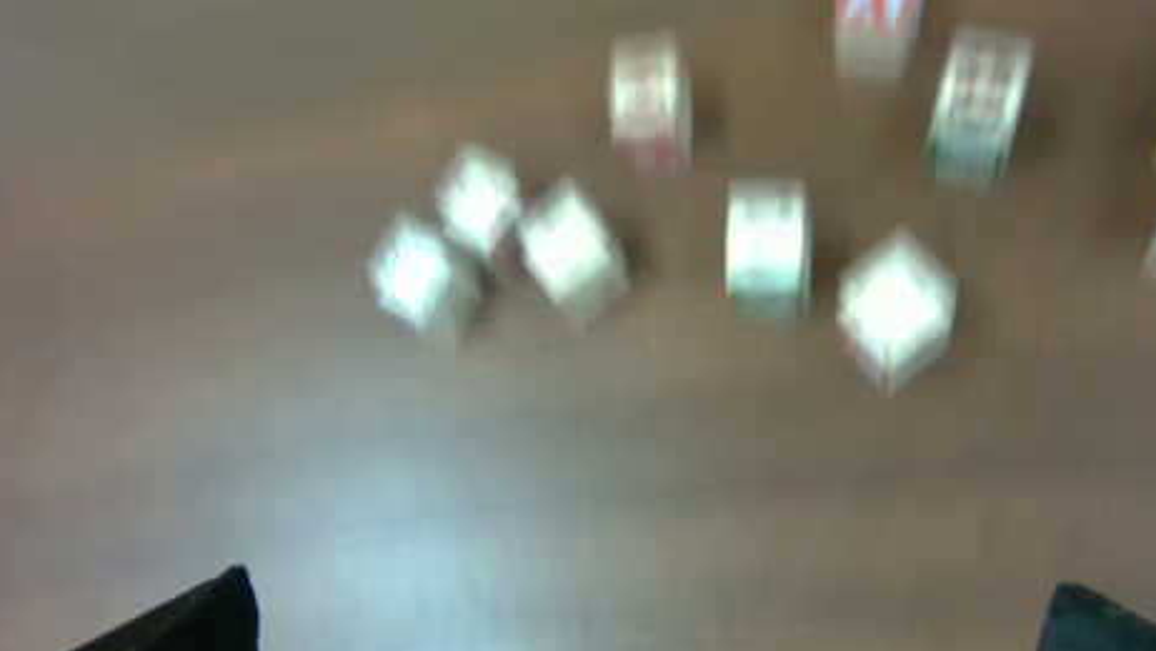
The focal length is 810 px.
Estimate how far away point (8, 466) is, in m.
0.423
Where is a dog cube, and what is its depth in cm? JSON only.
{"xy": [769, 214], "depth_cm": 31.6}
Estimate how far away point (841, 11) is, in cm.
34.4
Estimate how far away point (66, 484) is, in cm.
40.8
